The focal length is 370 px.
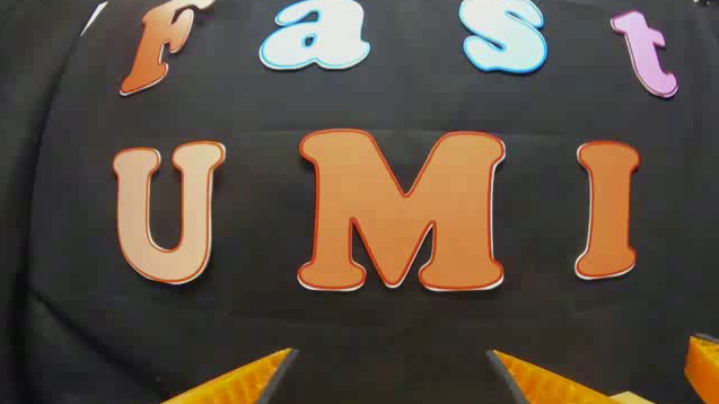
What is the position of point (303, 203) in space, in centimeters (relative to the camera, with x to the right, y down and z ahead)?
(-9.2, 0.3, 57.4)

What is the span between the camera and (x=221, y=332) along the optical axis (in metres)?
0.581

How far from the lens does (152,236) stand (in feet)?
1.921

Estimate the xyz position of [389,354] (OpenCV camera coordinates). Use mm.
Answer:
(48, 303, 570)

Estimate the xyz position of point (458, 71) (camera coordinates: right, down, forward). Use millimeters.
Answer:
(169, -258, 566)

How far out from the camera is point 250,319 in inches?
22.81

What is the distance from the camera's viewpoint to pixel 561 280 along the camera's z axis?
1.799ft

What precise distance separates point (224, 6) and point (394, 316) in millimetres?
748

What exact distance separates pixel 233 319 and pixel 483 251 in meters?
0.455

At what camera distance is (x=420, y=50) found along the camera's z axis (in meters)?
0.570

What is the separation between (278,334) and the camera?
578 millimetres

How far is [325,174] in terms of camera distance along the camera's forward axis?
0.560 metres

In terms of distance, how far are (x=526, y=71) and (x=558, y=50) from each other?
0.336 feet

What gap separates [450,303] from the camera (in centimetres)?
56.3

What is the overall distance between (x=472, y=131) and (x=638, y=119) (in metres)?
0.369

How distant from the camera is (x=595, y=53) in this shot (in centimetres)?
54.2

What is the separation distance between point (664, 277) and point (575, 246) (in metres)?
0.263

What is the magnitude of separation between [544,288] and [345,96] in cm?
51.2
